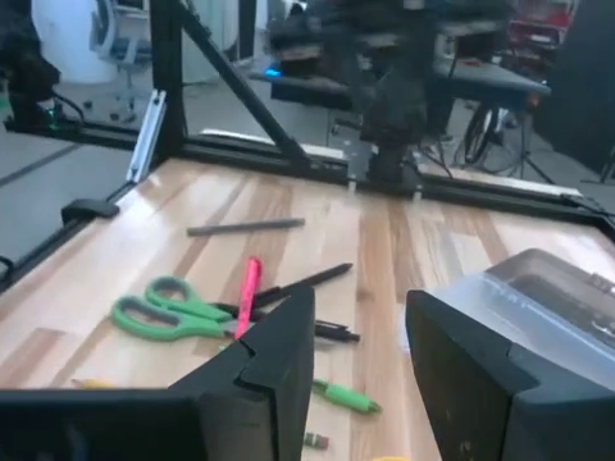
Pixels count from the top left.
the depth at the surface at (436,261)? The surface at (436,261) sits about 20.2 inches away.
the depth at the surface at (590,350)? The surface at (590,350) sits about 13.9 inches away.
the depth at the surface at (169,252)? The surface at (169,252) sits about 18.3 inches away.
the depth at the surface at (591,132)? The surface at (591,132) sits about 148.7 inches away.
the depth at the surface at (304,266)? The surface at (304,266) sits about 18.6 inches away.
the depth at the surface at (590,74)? The surface at (590,74) sits about 150.1 inches away.
